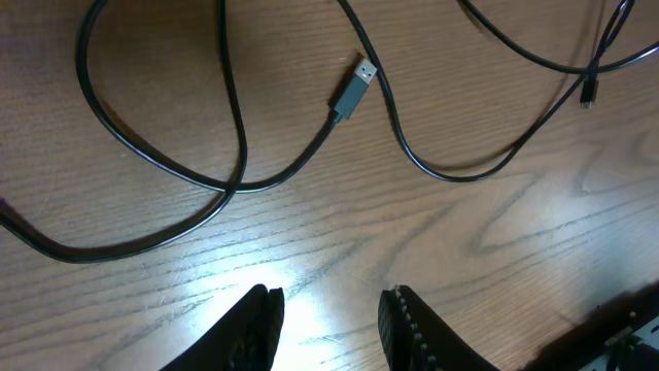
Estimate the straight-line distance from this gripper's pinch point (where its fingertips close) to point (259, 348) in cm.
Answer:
2.2

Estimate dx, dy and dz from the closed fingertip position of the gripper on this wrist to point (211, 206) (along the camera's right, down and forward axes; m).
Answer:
(-0.072, -0.021, 0.109)

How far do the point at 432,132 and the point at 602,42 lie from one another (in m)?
0.204

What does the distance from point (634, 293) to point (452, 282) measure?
0.293 meters

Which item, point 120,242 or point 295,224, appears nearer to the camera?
point 120,242

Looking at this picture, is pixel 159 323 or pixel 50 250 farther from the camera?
pixel 159 323

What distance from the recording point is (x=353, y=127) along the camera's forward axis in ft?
0.763

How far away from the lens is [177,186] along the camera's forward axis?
0.196 m

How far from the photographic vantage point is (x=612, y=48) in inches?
12.74

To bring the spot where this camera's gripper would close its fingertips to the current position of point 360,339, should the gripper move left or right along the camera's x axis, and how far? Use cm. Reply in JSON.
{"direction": "right", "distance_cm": 2.4}

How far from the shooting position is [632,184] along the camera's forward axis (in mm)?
369

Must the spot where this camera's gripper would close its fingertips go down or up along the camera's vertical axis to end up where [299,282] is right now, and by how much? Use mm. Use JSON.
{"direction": "down", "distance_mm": 34}

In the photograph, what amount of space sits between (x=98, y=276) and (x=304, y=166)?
0.135m

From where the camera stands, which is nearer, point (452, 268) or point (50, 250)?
point (50, 250)

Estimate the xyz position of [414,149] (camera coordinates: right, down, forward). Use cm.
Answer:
(6.3, -2.8, 25.4)

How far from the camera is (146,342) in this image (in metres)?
0.202

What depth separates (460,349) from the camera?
0.061 meters

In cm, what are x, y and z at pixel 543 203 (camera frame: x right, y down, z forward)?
(20.2, 1.7, 31.8)

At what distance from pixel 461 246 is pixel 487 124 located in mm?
106

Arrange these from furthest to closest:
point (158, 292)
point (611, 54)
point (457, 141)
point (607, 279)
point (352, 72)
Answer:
point (607, 279) > point (611, 54) > point (457, 141) > point (352, 72) > point (158, 292)

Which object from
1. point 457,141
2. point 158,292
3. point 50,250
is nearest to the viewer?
point 50,250

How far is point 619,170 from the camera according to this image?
356 millimetres

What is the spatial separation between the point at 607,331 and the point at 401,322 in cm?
44.2

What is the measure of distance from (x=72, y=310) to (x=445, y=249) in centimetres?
25.9

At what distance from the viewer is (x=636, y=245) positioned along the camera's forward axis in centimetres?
39.0

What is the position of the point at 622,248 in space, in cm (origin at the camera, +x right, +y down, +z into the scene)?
(33.4, 7.2, 38.0)

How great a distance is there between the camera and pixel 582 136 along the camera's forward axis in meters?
0.325
